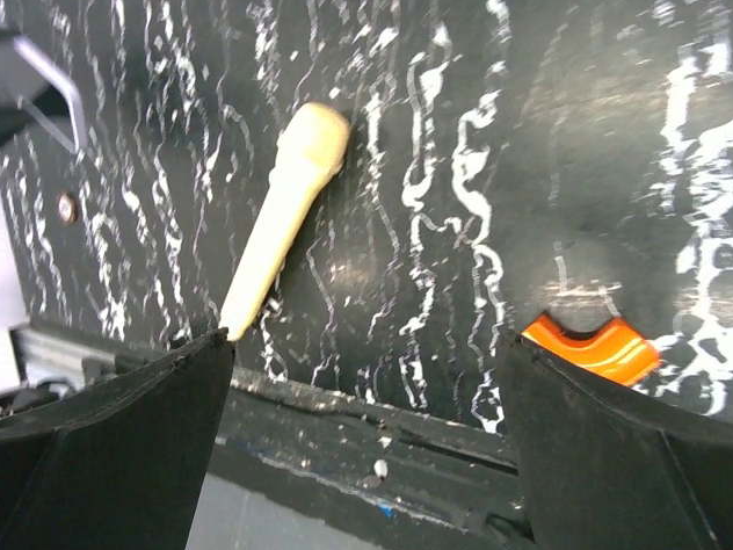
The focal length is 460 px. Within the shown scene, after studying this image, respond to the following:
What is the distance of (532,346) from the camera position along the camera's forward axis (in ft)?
0.407

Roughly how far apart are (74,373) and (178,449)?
0.693m

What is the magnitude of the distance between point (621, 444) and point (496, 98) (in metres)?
0.262

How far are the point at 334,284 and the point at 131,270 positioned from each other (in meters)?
0.290

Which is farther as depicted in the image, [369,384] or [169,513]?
[369,384]

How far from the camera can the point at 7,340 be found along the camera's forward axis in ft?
2.401

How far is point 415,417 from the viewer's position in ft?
1.236

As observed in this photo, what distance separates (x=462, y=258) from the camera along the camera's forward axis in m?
0.326

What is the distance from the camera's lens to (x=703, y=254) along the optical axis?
0.253 m

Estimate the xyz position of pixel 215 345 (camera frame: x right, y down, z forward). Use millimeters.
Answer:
(-44, 20, 132)

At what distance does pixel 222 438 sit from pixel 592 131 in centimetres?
47.3

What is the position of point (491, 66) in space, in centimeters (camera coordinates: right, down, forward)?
(7.9, -13.2, 28.9)

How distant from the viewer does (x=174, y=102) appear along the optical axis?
43.9cm

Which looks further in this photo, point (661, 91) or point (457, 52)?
point (457, 52)

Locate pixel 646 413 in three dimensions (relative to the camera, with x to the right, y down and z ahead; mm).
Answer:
(50, 25, 80)

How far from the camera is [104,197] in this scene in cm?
53.1

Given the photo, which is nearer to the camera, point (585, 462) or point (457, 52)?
point (585, 462)

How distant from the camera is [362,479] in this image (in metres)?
0.421

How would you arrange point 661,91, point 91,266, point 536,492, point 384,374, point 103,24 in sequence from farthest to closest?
point 91,266
point 103,24
point 384,374
point 661,91
point 536,492

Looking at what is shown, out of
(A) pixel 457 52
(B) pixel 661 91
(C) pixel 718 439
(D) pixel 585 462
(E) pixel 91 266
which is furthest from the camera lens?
(E) pixel 91 266

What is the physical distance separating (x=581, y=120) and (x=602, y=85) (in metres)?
0.021

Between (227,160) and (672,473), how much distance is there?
0.418 m

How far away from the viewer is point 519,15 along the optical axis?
0.902ft
